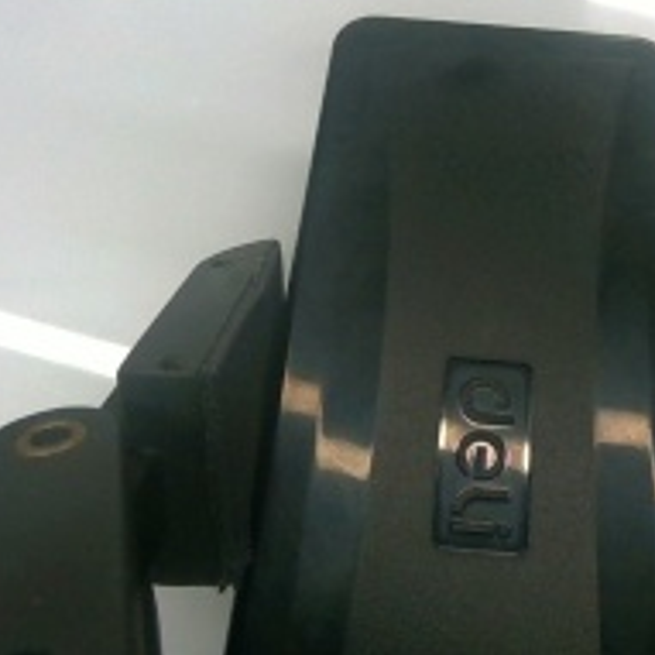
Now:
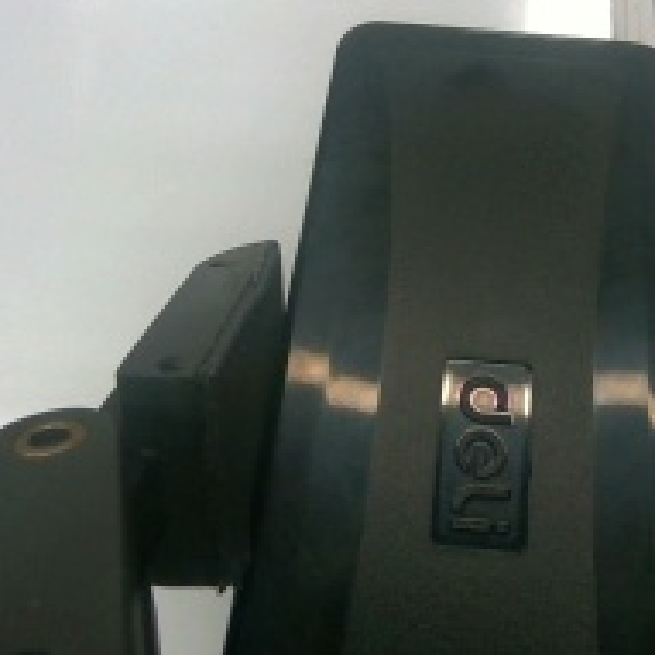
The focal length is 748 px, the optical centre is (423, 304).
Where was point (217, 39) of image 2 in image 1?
[245, 97]
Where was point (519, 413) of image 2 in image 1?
moved
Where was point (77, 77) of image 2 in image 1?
[50, 121]
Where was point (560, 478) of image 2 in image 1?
moved
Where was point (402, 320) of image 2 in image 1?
moved
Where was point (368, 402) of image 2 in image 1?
moved
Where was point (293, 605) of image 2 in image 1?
on the gripper
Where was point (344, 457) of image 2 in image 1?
moved
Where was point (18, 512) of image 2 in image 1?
on the gripper
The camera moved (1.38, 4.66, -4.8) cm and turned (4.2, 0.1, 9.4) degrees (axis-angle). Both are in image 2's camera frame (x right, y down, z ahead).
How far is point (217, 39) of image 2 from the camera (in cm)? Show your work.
Same point in image 1: (245, 97)
Lens distortion: small
Without the rotation = (245, 97) rotated by (-4.2, -0.1, -9.4) degrees = (220, 186)
Shift in y = 186 - 39 = 147 px
Pixels from centre = 186 - 304 = -118 px
Depth = (focal length · move down - pixels from centre · move ahead) / shift = (748 · 4.66 - (-118) · (-4.8)) / 147 = (3485.68 - 566.4) / 147 = 2919.28 / 147 = 19.9 cm
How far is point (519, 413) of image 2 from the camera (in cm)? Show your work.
Same point in image 1: it moved, so can't triangulate
Depth by eye ≈ 8.2 cm
